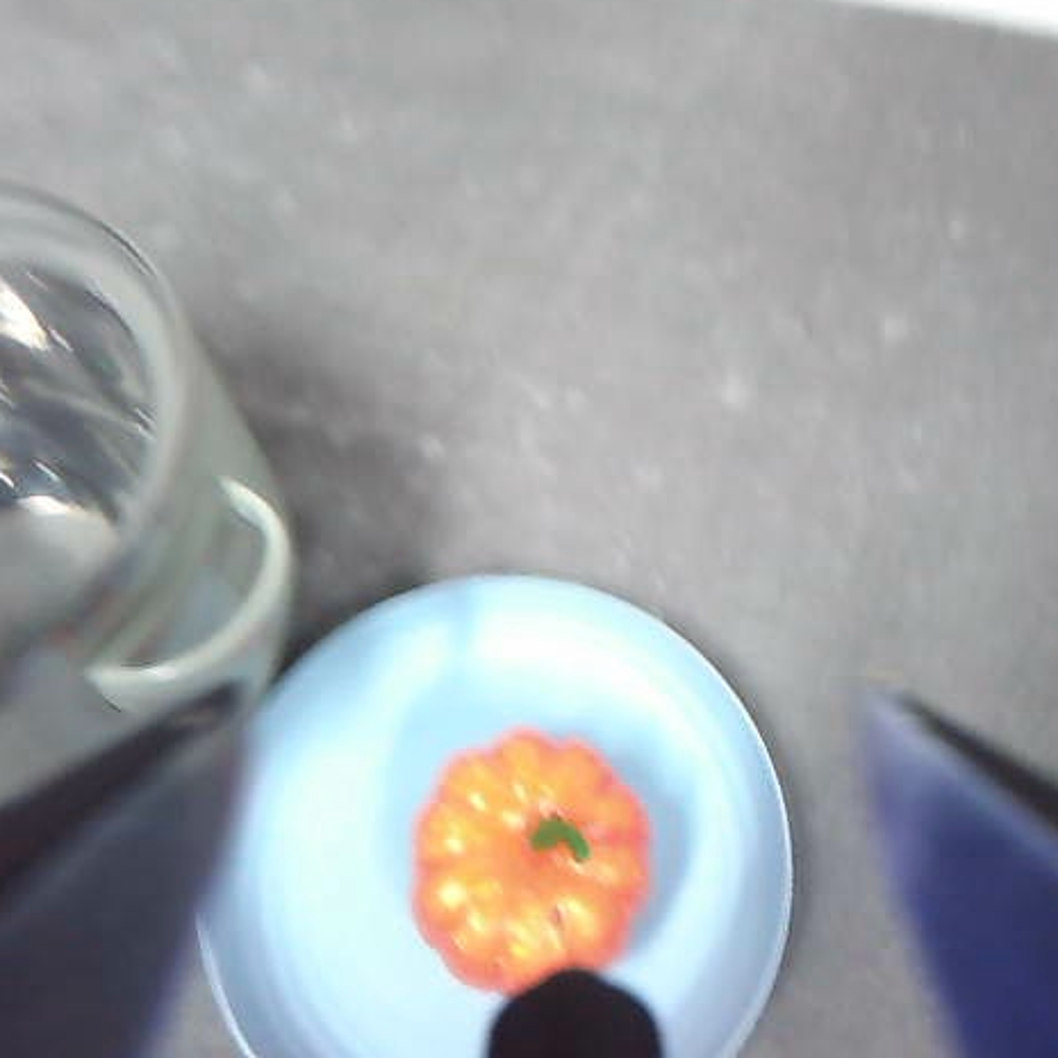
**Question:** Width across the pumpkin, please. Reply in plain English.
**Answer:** Close to 0.073 m.

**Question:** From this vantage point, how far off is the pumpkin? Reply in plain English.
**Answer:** The depth is 0.313 m.

